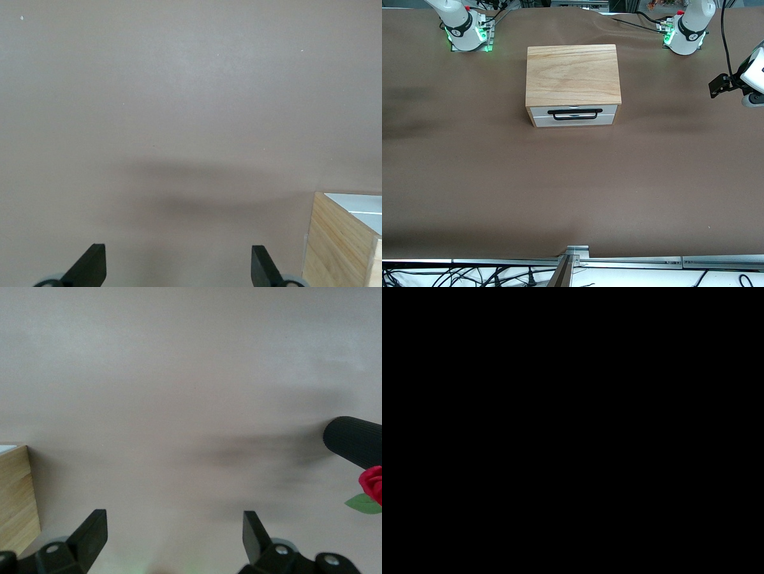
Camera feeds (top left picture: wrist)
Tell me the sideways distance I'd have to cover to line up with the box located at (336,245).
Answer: For the box located at (336,245): 27 cm right.
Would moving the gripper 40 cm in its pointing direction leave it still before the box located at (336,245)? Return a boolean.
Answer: false
